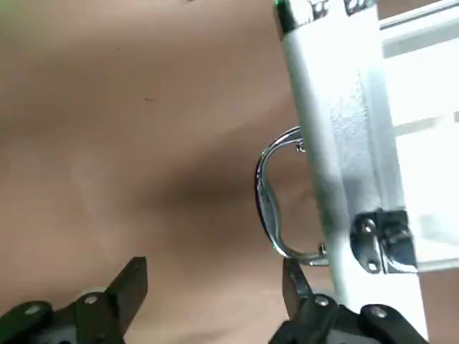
(1) What distance is the handle located at (281,247) from the robot's fingertips? Don't use digits.
Solution: Ten centimetres.
